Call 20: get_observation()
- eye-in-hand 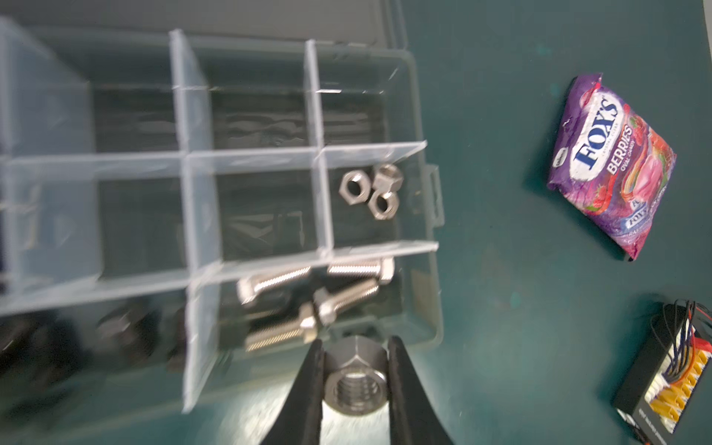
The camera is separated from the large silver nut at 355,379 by 0.079 m.
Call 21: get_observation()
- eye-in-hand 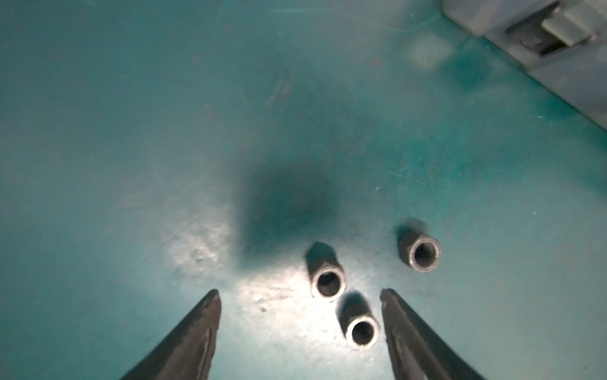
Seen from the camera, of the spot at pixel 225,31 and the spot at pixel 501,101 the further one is the spot at pixel 501,101.
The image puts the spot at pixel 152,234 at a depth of 0.120 m.
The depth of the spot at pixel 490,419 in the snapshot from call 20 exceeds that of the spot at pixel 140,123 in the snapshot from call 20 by 0.060 m.
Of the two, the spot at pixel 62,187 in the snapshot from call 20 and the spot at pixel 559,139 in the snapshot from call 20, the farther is the spot at pixel 559,139 in the snapshot from call 20.
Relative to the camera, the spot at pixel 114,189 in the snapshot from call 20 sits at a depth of 0.168 m.
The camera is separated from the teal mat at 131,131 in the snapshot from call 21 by 0.115 m.
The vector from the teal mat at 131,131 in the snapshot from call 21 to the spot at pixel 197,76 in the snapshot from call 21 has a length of 0.045 m.
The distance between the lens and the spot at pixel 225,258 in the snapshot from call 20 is 0.182 m.
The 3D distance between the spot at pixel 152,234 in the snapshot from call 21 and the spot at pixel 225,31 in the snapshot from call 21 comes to 0.113 m.
